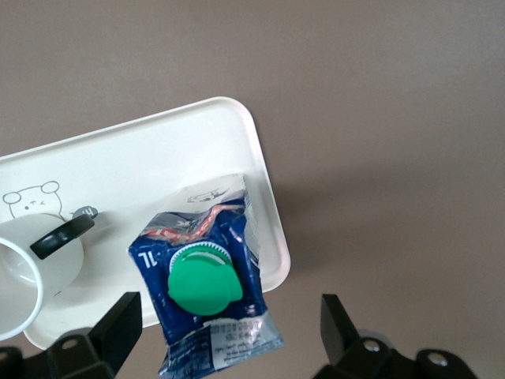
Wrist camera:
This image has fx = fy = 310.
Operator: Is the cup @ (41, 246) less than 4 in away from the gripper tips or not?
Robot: no
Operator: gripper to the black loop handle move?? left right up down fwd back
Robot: left: 6.0 in; up: 0.5 in; forward: 4.6 in
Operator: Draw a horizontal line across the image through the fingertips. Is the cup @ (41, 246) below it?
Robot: no
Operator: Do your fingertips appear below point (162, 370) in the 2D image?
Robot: no
